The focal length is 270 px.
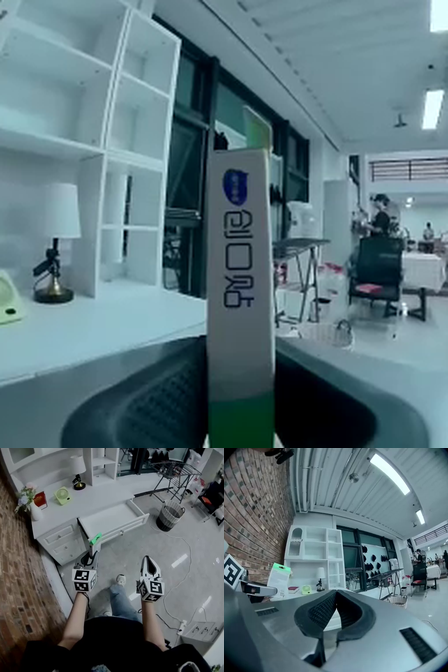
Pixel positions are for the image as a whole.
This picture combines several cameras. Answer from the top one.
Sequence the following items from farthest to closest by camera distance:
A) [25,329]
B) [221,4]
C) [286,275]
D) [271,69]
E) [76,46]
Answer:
1. [286,275]
2. [271,69]
3. [221,4]
4. [76,46]
5. [25,329]

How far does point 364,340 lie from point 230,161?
273.2 centimetres

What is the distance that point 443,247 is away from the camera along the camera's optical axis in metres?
3.917

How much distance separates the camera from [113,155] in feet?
2.960

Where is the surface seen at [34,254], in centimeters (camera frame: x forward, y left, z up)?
(95.4, 76.0, -13.3)

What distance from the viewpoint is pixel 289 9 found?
1865 mm

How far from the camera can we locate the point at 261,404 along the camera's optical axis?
0.084 m

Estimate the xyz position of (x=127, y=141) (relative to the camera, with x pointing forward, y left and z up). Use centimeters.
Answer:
(121.8, 46.7, 39.2)

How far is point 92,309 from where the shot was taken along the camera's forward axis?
30.35 inches

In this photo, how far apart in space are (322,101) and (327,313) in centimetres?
284.0

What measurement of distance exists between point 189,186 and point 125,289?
1.354m

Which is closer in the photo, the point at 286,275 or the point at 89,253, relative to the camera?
the point at 89,253

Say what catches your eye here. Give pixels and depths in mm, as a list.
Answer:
- packet (240, 279): 98 mm

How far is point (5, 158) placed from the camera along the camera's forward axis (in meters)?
0.834

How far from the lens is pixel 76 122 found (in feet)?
3.303

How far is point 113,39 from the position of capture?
890 millimetres

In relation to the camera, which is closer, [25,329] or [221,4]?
[25,329]

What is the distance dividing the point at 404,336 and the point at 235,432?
118.35 inches
